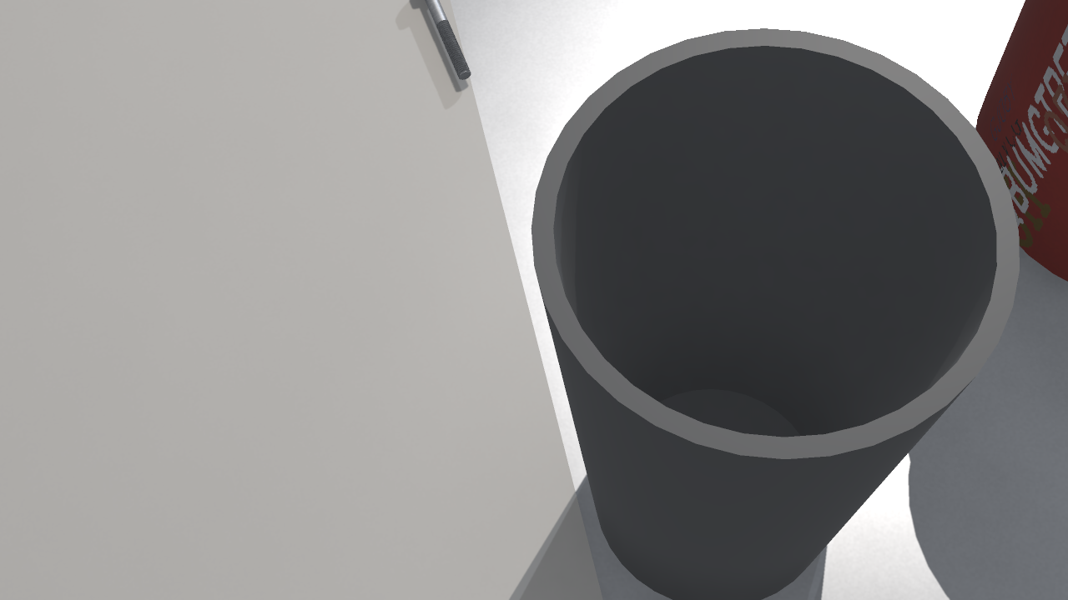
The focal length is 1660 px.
### In this image, which is closer: the bolt located at 449,39 or the cup located at 763,295? Tell me briefly.
The cup is closest.

### What distance separates the cup located at 763,295 from the bolt located at 449,39? Tell me briefly.
Roughly 0.107 m in a straight line.

### I want to know how far the spot at pixel 833,49 is from the spot at pixel 622,398. Tell me briefly.
It comes to 0.062 m.

### What's the camera's distance to the spot at pixel 888,379? Tell me briefly.
Looks like 0.273 m.

### What's the z-distance of the spot at pixel 833,49 from the camera? Tell me briefly.
The spot at pixel 833,49 sits about 0.237 m away.

